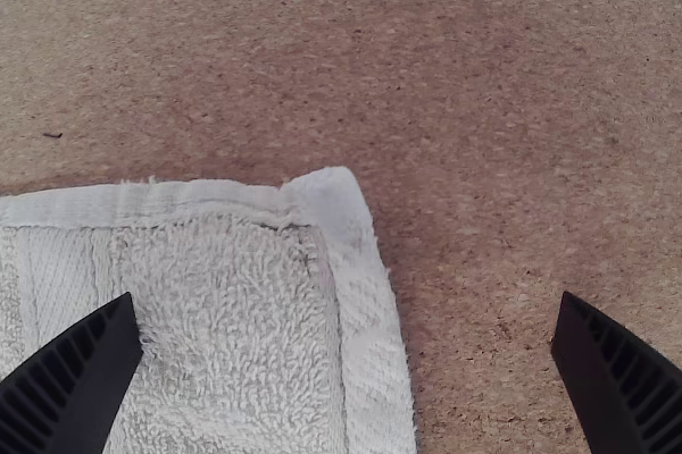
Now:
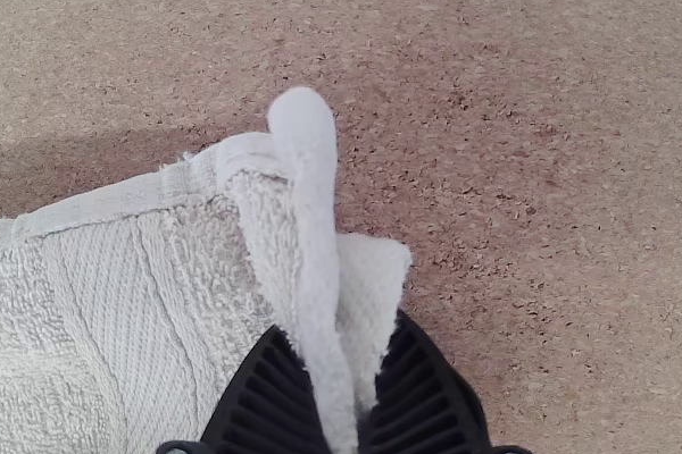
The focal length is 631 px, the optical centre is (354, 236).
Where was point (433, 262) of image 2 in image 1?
out of view
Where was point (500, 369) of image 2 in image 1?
out of view
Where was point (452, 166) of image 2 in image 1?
[498, 398]
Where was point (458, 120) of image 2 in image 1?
[503, 354]
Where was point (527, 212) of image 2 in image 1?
[566, 430]
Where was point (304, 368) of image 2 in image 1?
out of view
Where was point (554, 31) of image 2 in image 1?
[596, 245]
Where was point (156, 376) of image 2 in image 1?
out of view
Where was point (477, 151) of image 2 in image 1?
[522, 381]
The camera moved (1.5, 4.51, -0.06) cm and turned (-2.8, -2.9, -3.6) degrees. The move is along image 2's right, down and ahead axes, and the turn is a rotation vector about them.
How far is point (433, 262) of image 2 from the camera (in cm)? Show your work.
In image 1: out of view, so can't triangulate
Depth: about 12.8 cm
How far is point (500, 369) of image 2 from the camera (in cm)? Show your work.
In image 1: out of view, so can't triangulate
Depth: about 12.6 cm
